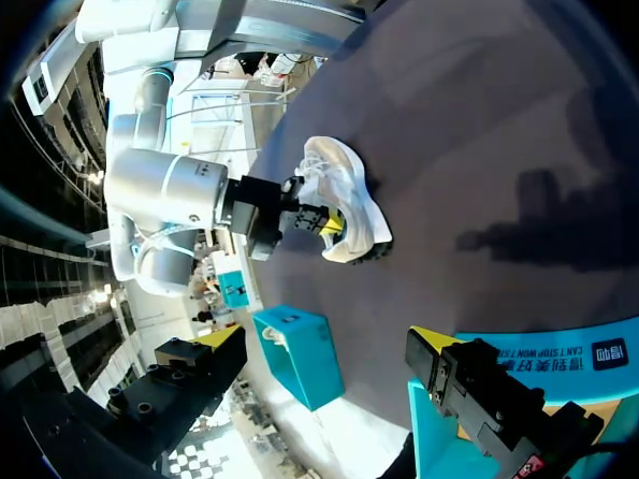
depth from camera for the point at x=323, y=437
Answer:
~314.4 cm
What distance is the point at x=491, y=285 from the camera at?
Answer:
~24.9 cm
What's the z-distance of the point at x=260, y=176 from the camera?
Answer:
~89.8 cm
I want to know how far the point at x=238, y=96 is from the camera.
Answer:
~292.7 cm
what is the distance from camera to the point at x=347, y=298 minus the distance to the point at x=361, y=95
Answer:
~15.7 cm
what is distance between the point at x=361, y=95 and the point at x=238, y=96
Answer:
~350.7 cm
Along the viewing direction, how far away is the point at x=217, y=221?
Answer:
~29.4 cm
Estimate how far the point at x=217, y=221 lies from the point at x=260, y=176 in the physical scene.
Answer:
~65.6 cm
